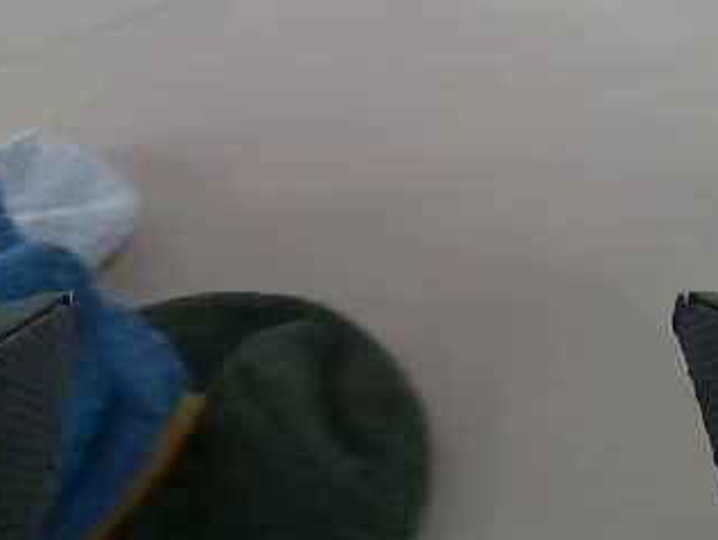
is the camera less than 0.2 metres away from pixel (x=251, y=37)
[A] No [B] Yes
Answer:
A
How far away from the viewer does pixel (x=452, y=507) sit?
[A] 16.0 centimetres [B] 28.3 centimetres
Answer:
A
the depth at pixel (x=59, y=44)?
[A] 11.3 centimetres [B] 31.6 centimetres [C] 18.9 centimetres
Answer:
B
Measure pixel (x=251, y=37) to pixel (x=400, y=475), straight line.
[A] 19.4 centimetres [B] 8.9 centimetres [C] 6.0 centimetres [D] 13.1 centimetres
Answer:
A
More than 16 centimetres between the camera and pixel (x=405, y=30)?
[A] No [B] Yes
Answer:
B
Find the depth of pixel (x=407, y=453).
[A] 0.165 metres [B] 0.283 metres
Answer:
A
